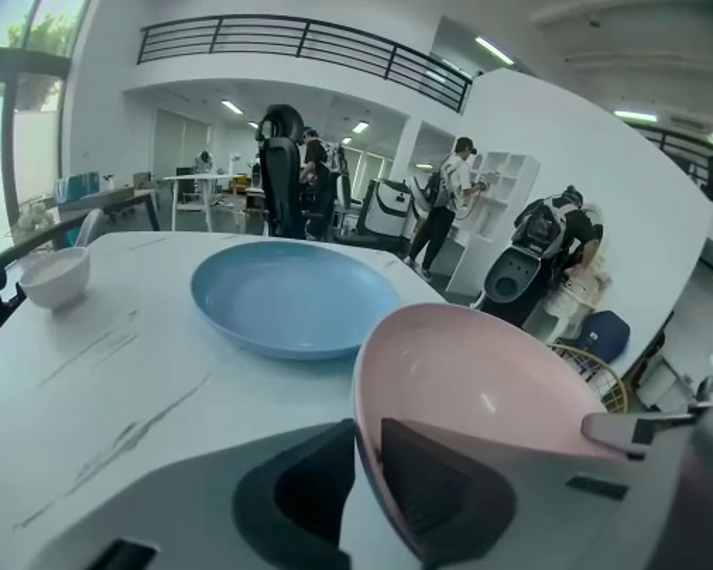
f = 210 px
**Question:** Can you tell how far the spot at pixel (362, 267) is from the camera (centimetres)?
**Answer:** 33.6

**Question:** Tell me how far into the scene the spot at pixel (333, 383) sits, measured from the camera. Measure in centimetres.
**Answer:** 16.9

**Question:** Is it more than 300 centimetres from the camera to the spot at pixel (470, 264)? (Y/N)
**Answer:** N

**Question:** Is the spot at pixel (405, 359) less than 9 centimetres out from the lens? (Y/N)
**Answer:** N

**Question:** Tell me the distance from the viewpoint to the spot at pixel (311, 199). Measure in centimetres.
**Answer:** 292.1

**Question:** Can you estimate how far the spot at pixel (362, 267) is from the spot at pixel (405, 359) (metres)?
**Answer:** 0.213

